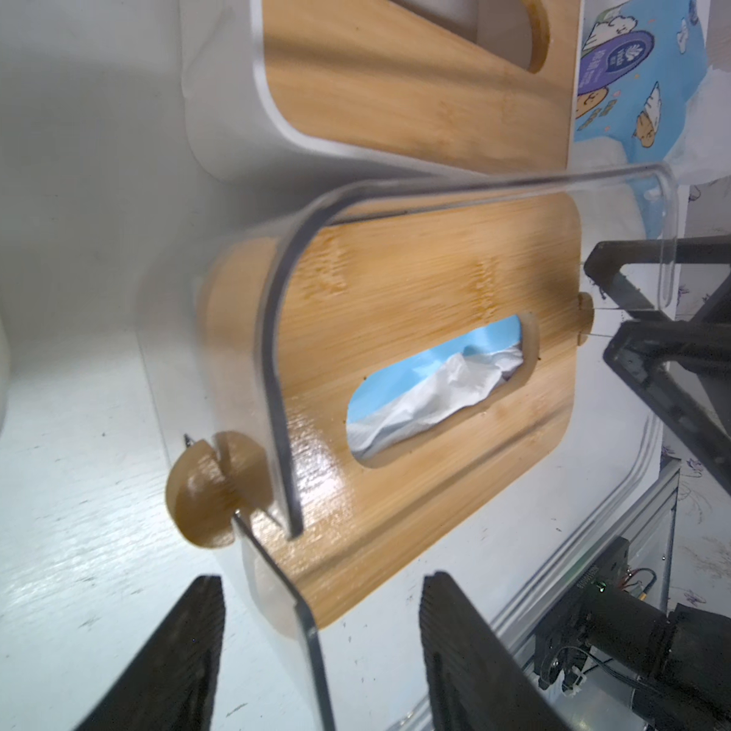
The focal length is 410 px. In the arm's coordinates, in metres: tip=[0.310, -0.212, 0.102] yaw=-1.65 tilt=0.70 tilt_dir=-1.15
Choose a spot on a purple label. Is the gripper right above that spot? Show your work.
Purple label: pixel (623, 52)
Going straight down, the gripper lands at: (192, 461)
Offset right in the image ≈ 0.270 m
Offset up in the image ≈ 0.202 m
Image right, in the arm's axes = (cos(yaw), sin(yaw)) = (cos(-1.65), sin(-1.65)) = (-0.079, -0.997)
Image up, in the arm's axes = (-sin(yaw), cos(yaw)) = (0.997, -0.079)
Move = offset right × image right + offset up × image up = 0.270 × (-0.079, -0.997) + 0.202 × (0.997, -0.079) = (0.180, -0.285) m
Target = tip + move = (0.310, -0.212) + (0.180, -0.285) = (0.490, -0.497) m
Distance to move = √(0.180² + (-0.285)²) = 0.337 m
Lined up (within 0.02 m)? 0.337 ≥ 0.02, so no
